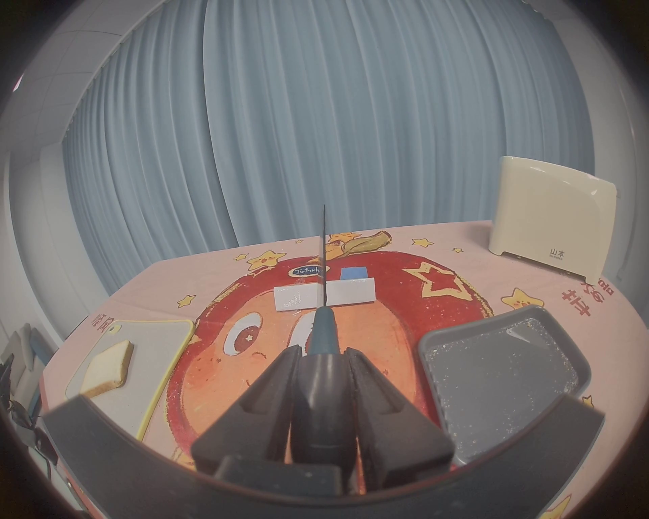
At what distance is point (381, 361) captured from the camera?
0.126m

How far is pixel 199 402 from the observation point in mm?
103

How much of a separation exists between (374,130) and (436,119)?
0.336m

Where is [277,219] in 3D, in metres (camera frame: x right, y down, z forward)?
(-0.255, -0.214, 0.913)

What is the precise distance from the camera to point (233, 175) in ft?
2.612

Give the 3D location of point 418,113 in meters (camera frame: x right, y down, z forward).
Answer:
(0.427, -0.669, 0.592)

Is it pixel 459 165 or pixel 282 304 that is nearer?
pixel 282 304

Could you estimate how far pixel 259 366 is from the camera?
0.450 feet

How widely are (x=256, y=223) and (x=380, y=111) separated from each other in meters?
0.850

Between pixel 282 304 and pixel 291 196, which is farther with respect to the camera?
pixel 291 196

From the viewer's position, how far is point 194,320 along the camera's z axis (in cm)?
19.9

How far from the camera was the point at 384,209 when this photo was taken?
2.735 ft

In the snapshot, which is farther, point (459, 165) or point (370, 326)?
point (459, 165)

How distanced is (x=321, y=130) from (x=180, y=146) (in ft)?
2.663

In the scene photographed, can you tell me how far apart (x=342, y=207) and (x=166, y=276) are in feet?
2.519

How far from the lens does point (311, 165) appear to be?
30.49 inches

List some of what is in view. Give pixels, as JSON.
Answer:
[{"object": "toaster", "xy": [550, 217]}, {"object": "dark grey tray", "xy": [500, 379]}, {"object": "knife", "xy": [323, 318]}]

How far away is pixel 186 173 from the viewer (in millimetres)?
789
